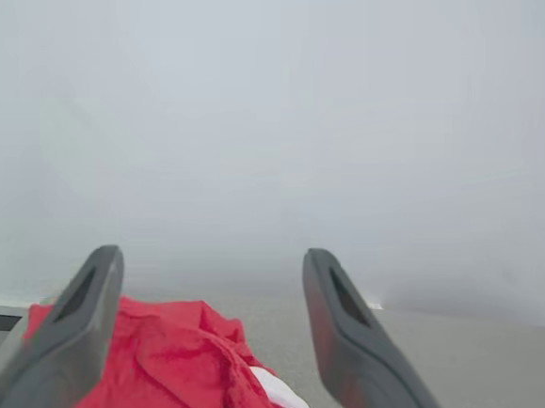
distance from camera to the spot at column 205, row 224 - 26.8 in
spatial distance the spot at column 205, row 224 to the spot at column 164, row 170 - 4.2 in
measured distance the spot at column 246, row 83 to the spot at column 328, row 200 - 8.5 in
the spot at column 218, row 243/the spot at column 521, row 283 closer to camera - the spot at column 218, row 243
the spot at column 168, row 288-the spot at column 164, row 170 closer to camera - the spot at column 164, row 170
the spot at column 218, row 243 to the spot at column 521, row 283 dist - 21.2 in
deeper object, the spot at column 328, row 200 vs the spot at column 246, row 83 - the spot at column 328, row 200
